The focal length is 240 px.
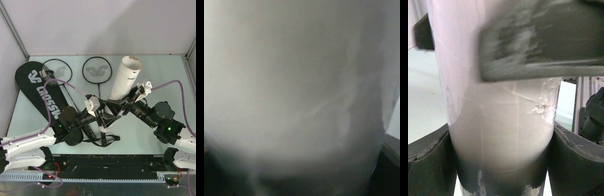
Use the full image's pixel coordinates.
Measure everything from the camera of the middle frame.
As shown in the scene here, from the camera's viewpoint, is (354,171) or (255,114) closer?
(255,114)

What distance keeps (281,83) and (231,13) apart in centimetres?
2.0

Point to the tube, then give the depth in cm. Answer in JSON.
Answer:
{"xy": [281, 69], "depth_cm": 5.7}

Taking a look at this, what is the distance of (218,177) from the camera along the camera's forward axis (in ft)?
0.338

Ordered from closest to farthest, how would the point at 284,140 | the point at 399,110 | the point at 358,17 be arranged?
the point at 358,17
the point at 284,140
the point at 399,110

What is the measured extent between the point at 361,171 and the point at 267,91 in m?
0.054

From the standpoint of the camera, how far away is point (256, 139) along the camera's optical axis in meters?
0.073

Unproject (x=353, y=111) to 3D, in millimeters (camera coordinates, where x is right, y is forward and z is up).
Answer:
(15, 69, -4)

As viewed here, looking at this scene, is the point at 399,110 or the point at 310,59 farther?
the point at 399,110

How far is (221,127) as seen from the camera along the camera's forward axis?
0.241 feet

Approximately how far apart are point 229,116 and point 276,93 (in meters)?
0.017

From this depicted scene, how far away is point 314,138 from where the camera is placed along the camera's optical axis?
0.236 ft

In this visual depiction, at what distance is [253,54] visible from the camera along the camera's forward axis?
5.4 centimetres

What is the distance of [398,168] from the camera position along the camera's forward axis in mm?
79

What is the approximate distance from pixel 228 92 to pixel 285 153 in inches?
1.06

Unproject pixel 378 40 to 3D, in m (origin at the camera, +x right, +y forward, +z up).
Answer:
(0.019, 0.058, 0.014)

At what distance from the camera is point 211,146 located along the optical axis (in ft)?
0.290

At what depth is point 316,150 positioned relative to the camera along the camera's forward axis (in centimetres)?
7.5
